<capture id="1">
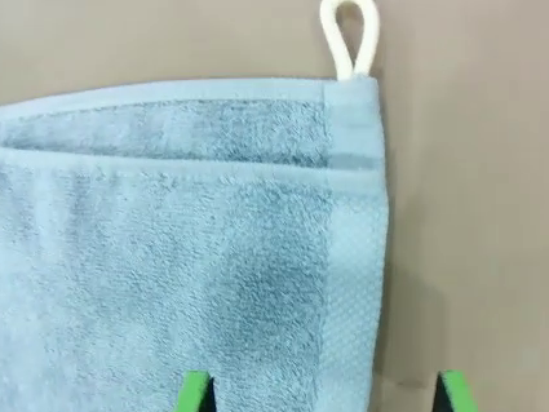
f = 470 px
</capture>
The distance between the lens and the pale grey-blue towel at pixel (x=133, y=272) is 7.0 inches.
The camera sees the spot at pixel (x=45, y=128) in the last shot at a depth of 7.3 inches.
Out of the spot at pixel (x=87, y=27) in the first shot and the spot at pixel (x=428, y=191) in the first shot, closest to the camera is the spot at pixel (x=428, y=191) in the first shot.
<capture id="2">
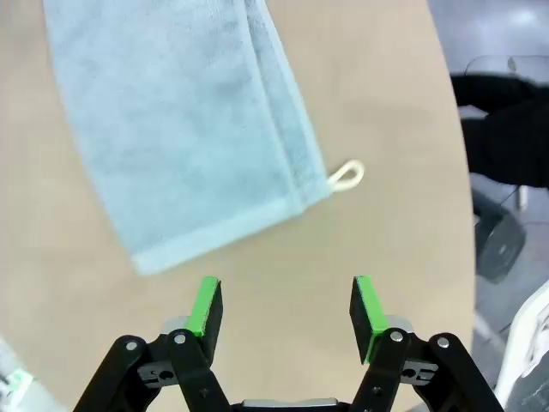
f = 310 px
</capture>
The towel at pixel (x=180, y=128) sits 9.0 inches from the camera.
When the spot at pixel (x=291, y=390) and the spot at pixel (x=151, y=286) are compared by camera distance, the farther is the spot at pixel (x=291, y=390).
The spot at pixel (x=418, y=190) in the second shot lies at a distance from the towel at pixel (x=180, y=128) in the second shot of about 8.9 inches.
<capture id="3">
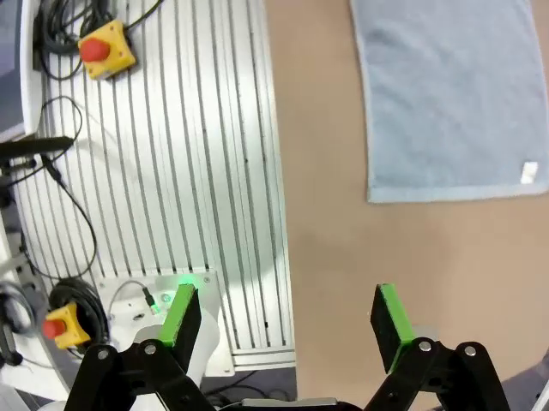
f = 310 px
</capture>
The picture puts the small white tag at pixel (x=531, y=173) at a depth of 14.2 inches.
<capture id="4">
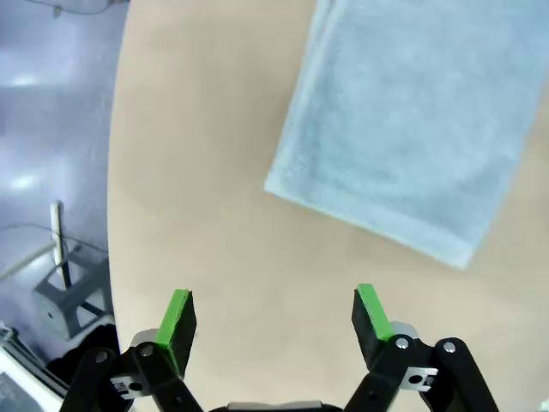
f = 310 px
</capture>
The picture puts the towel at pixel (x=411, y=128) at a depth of 7.6 inches.
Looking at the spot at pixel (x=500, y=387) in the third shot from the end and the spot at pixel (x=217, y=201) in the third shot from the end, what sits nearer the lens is the spot at pixel (x=217, y=201) in the third shot from the end.
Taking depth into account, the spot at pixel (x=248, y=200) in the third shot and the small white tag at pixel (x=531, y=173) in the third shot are 18.0 inches apart.
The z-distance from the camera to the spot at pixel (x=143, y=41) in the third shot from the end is 7.9 inches.
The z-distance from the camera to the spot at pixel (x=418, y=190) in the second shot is 11.2 inches.
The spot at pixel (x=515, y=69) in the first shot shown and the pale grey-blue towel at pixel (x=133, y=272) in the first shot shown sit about 6.2 inches from each other.
